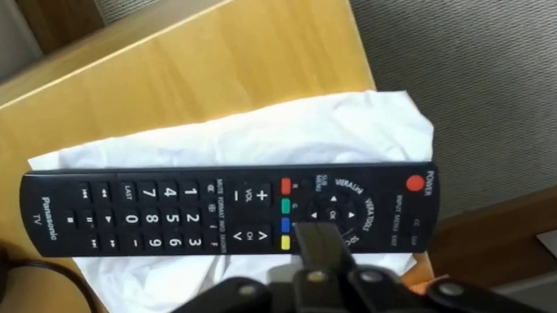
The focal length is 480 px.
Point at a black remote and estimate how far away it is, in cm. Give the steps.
Pixel: (199, 210)
Edges: (21, 212), (438, 207)
Apparent span = √((438 - 21)² + (212 - 207)²) = 417 px
True span ≈ 21.3 cm
Distance = focal length · true span / apparent span = 480 · 21.3 / 417 = 24.5 cm
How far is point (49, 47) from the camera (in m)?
1.086
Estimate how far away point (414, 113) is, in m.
0.235
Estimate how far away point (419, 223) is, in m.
0.237
